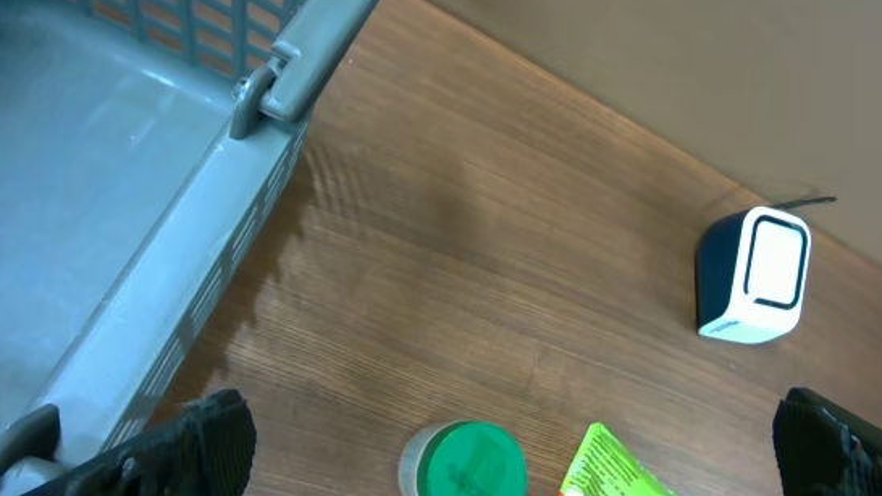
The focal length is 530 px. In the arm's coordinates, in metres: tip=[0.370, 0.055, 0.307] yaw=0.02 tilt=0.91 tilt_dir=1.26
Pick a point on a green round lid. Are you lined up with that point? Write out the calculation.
Green round lid: at (474, 479)
Going straight down, the gripper lands at: (337, 435)
Offset right in the picture ≈ 0.076 m
Offset up in the picture ≈ -0.024 m
Picture right, in the arm's axes = (cos(yaw), sin(yaw)) = (cos(0.02), sin(0.02)) = (1.000, 0.020)
Picture up, in the arm's axes = (-sin(yaw), cos(yaw)) = (-0.020, 1.000)
Move = offset right × picture right + offset up × picture up = 0.076 × (1.000, 0.020) + (-0.024) × (-0.020, 1.000) = (0.076, -0.022) m
Goal = tip + move = (0.370, 0.055) + (0.076, -0.022) = (0.446, 0.033) m
Length of the move = √(0.076² + (-0.022)²) = 0.079 m
Lined up (within 0.02 m)? 0.079 ≥ 0.02, so no
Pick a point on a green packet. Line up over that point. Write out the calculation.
Green packet: at (609, 491)
Going straight down, the gripper lands at: (337, 435)
Offset right in the picture ≈ 0.210 m
Offset up in the picture ≈ -0.039 m
Picture right, in the arm's axes = (cos(yaw), sin(yaw)) = (cos(0.02), sin(0.02)) = (1.000, 0.020)
Picture up, in the arm's axes = (-sin(yaw), cos(yaw)) = (-0.020, 1.000)
Move = offset right × picture right + offset up × picture up = 0.210 × (1.000, 0.020) + (-0.039) × (-0.020, 1.000) = (0.211, -0.035) m
Goal = tip + move = (0.370, 0.055) + (0.211, -0.035) = (0.581, 0.020) m
Length of the move = √(0.211² + (-0.035)²) = 0.214 m
Lined up to begin with (within 0.02 m)? 0.214 ≥ 0.02, so no
